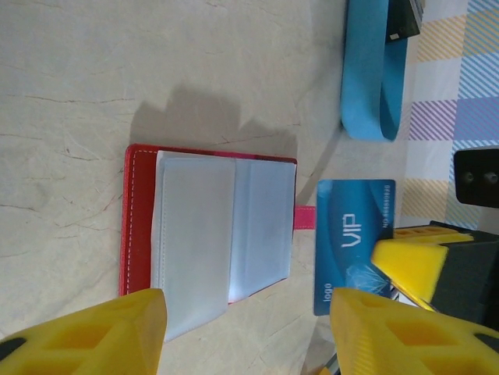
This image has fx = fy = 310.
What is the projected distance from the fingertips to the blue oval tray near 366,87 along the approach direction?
9.7 in more.

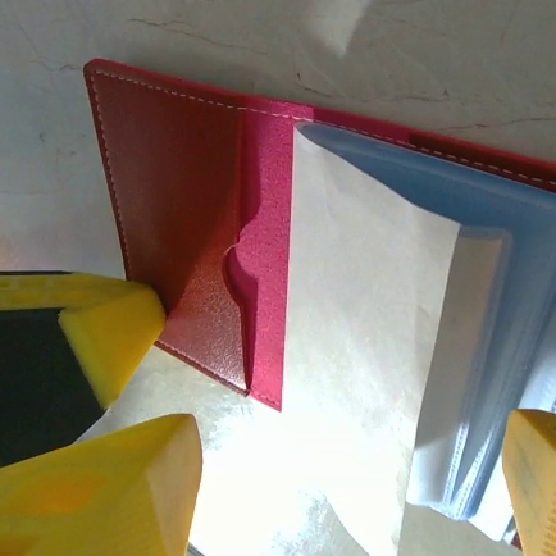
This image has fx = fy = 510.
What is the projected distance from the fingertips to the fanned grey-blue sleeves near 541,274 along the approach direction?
0.9 in more.

